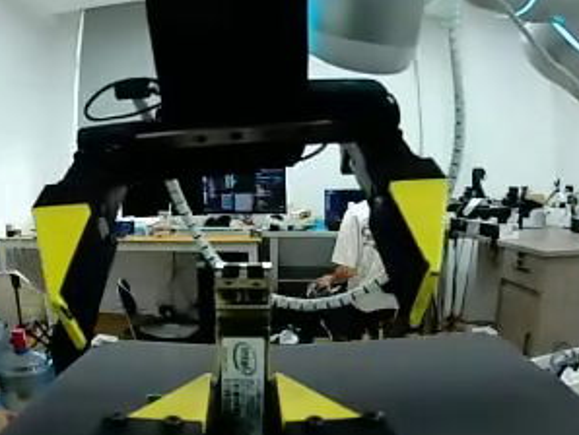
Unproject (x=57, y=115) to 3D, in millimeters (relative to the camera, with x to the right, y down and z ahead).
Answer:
(-1876, -853, 2880)

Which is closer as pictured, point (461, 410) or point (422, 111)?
point (461, 410)

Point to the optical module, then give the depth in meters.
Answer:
(243,358), 0.102 meters

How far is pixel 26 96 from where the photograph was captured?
8.072 ft

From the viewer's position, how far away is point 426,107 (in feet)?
10.013

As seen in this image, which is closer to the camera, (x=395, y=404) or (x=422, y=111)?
(x=395, y=404)

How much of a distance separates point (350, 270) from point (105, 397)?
61.93 inches

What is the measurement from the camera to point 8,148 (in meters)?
2.290

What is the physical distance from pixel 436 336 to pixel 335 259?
52.18 inches

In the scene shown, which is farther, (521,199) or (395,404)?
(521,199)

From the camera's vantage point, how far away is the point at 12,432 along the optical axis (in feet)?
1.040

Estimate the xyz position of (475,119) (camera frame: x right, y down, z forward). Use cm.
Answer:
(152.7, -79.2, 302.9)

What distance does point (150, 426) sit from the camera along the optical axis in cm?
7.5

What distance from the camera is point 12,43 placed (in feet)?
7.240

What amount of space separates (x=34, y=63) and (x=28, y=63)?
8.5 cm

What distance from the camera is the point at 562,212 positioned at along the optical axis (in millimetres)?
2580

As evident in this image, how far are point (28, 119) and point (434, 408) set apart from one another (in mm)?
3111

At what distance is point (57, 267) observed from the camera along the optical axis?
0.096 meters
